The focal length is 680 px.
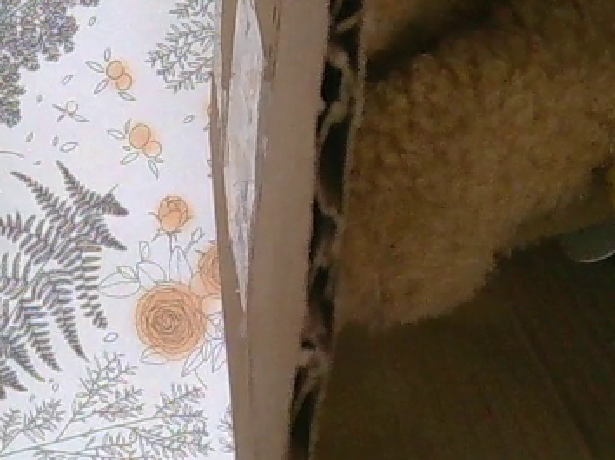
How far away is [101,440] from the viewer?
37.2cm

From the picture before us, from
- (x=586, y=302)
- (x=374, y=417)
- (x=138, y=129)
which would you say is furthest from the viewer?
(x=138, y=129)

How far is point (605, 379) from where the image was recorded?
194mm

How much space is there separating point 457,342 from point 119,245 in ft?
0.73

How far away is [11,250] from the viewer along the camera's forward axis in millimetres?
370

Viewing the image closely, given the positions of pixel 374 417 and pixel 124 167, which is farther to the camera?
pixel 124 167

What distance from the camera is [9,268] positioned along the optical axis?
0.37 meters

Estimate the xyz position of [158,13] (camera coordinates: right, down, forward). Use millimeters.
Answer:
(-77, -112, 349)

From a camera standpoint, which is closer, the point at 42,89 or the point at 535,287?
the point at 535,287

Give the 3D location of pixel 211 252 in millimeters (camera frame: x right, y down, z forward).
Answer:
(-51, 12, 355)

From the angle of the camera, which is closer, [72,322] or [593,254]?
[593,254]

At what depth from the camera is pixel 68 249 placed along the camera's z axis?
1.199 feet

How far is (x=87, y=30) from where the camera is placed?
13.97 inches

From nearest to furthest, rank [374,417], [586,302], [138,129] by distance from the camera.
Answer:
1. [374,417]
2. [586,302]
3. [138,129]

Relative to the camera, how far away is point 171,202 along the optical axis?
356mm

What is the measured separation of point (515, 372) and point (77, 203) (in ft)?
0.85

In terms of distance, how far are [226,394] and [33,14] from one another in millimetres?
230

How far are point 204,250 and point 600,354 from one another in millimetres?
209

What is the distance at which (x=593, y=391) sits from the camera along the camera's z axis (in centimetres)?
18.9

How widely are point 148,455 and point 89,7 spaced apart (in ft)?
0.81

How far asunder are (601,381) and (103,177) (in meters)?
0.26

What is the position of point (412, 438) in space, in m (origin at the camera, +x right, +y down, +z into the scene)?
(0.025, 0.050, 0.164)

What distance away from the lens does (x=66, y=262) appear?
1.202ft
